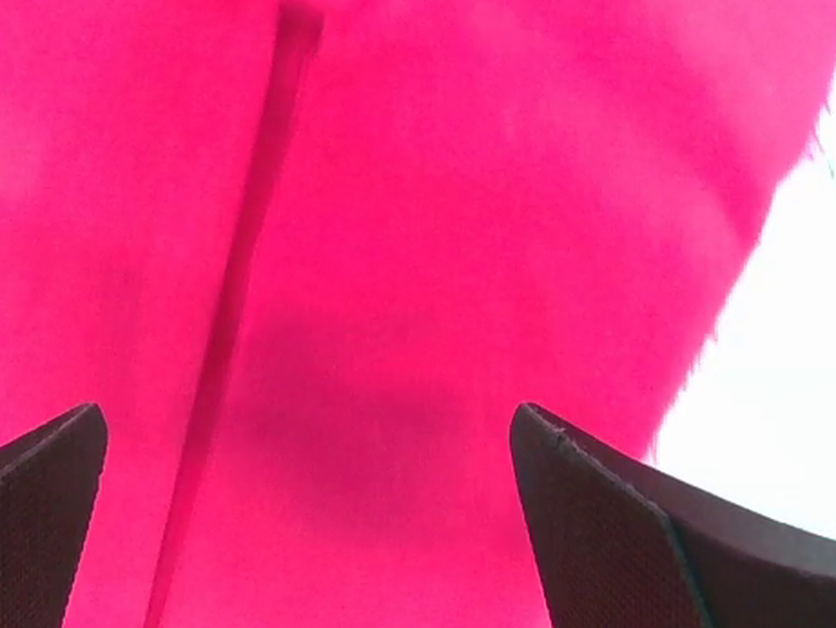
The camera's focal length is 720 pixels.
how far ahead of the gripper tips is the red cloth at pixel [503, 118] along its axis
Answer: Close to 0.056 metres.
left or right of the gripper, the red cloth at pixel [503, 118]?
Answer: From what I can see, right.
